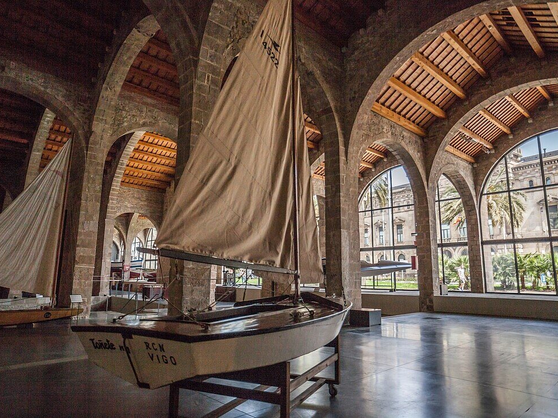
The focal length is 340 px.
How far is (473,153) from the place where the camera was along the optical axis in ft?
47.1

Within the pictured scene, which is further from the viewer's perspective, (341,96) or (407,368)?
(341,96)

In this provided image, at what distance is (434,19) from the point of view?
20.7ft

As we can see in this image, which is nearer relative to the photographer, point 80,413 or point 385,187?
point 80,413

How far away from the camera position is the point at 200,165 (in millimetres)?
2235

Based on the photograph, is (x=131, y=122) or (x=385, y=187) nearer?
(x=131, y=122)

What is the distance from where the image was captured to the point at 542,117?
12.5m

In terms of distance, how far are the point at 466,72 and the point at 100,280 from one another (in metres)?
14.4

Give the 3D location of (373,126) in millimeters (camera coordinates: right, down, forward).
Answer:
(2833, -2472, 10120)

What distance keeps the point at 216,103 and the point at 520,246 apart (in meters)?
22.2

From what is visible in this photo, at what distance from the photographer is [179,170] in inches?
189

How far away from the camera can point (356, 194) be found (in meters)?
8.09

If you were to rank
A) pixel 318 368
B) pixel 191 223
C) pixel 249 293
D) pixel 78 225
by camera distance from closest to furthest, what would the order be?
pixel 191 223 < pixel 318 368 < pixel 78 225 < pixel 249 293

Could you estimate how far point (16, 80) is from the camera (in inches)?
286

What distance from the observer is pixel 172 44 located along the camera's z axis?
17.2 feet

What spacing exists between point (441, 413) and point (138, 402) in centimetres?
232

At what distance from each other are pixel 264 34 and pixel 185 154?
2223 mm

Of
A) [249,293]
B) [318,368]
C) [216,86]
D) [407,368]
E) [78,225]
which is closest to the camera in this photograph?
[318,368]

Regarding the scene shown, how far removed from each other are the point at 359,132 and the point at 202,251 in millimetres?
6805

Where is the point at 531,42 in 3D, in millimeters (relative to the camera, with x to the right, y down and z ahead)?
(6354, -4198, 8427)

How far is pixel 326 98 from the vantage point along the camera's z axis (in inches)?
303

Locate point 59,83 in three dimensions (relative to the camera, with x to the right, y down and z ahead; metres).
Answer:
(-5.03, -2.89, 7.83)

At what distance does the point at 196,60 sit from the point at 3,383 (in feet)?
14.4
